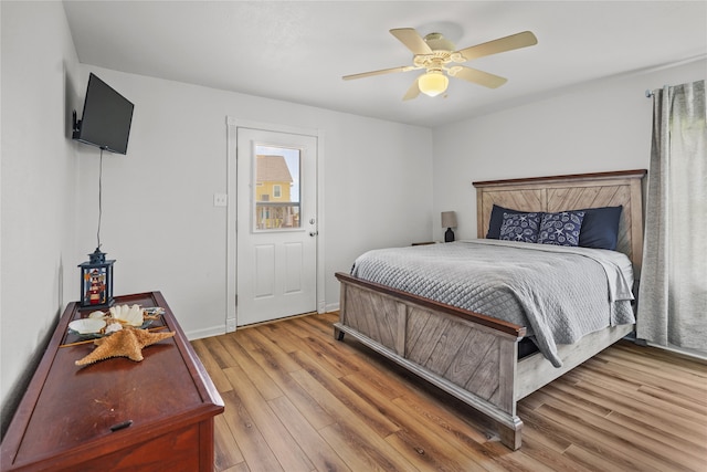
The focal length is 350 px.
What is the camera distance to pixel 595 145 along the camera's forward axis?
10.8ft

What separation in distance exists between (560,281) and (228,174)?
9.42 ft

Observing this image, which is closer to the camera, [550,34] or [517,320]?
[517,320]

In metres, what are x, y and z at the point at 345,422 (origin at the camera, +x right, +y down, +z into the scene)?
(-0.05, 1.02, 1.90)

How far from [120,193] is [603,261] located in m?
3.77

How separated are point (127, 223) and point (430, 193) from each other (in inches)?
143

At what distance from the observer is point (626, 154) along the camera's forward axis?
3092 mm

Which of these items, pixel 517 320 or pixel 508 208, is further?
pixel 508 208

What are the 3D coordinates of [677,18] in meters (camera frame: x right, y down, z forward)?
(1.96, -1.31, 2.11)

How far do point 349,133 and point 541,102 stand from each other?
6.87 ft

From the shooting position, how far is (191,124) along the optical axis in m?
3.15

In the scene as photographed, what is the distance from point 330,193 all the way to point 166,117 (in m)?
1.77

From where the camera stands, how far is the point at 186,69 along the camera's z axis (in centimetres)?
280

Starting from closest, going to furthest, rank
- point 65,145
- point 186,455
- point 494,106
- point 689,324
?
point 186,455 < point 65,145 < point 689,324 < point 494,106

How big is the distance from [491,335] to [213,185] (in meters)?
2.68

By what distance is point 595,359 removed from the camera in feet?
8.84

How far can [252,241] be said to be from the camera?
351 centimetres

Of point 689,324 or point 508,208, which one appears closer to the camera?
point 689,324

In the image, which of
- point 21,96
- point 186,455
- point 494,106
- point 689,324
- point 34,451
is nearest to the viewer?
point 34,451

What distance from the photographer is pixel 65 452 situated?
750 millimetres

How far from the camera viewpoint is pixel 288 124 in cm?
368

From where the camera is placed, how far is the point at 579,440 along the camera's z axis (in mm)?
1751

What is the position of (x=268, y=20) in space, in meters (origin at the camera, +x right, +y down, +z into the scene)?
(-0.51, -1.30, 2.11)
